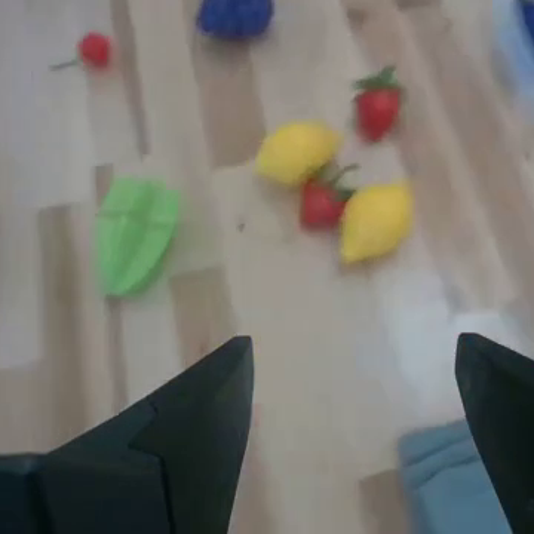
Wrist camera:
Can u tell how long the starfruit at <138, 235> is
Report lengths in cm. 7.4 centimetres.
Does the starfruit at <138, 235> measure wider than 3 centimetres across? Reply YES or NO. YES.
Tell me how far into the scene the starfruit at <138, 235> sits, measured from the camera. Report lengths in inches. 11.9 inches.
